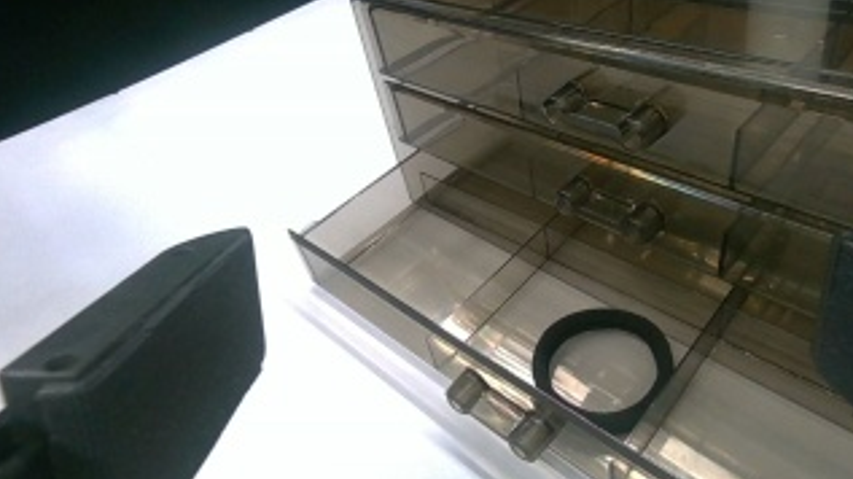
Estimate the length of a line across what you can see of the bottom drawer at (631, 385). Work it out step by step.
Actual size ≈ 6.9 cm
Edges: (588, 474), (690, 266)
Size in pixels = √((690 - 588)² + (474 - 266)²) = 232 px
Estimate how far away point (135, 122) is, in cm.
40.3
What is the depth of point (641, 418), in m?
0.171
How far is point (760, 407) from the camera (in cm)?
17.6
